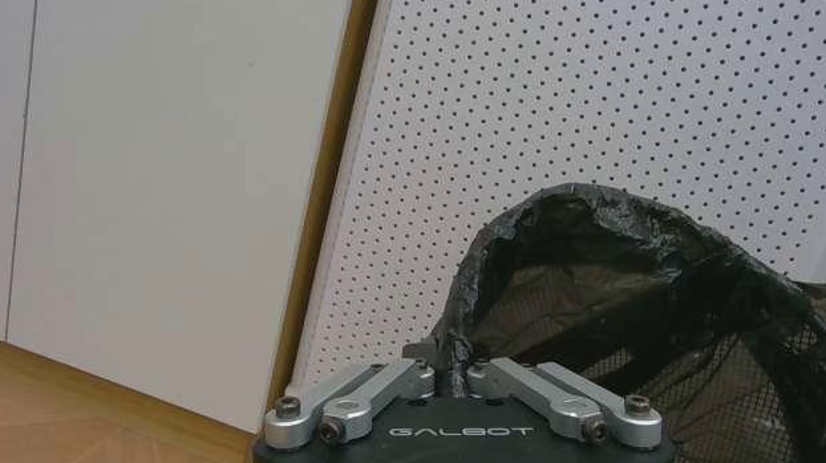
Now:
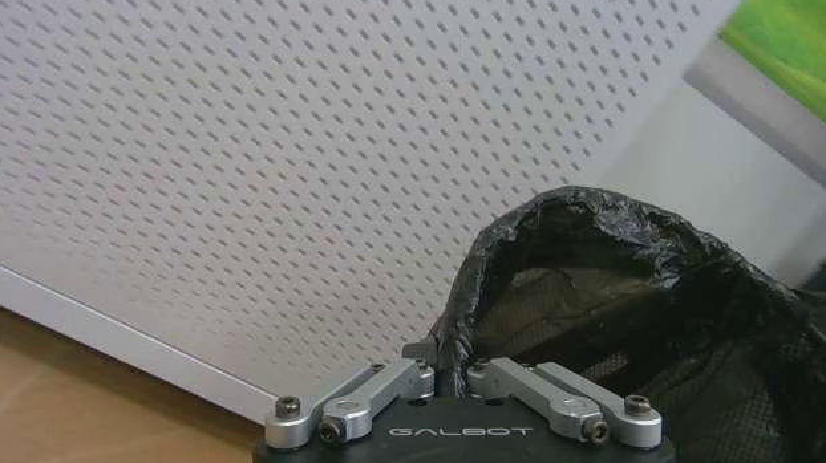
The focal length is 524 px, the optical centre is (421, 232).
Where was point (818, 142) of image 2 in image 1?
out of view
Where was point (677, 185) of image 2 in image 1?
out of view
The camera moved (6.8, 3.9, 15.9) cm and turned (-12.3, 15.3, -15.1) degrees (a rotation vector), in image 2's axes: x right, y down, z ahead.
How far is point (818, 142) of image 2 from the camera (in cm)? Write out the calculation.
Same point in image 1: out of view, so can't triangulate
Estimated depth ≈ 85.5 cm
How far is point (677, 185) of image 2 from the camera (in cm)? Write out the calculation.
Same point in image 1: out of view, so can't triangulate
Estimated depth ≈ 86.5 cm
